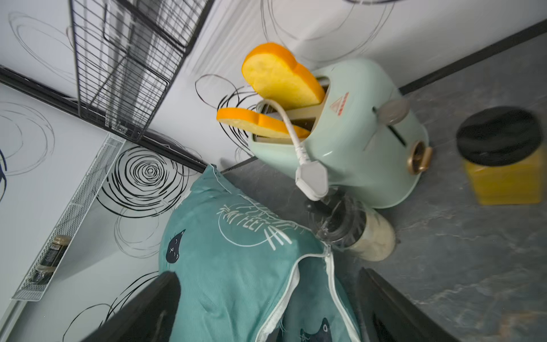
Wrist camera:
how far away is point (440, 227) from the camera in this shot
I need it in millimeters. Approx. 226 millimeters
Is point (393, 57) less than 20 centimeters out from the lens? No
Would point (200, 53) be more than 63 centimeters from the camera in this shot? No
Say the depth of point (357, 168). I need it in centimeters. Approx. 19.6 centimeters
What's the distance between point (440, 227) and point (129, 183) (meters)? Approx. 0.855 meters
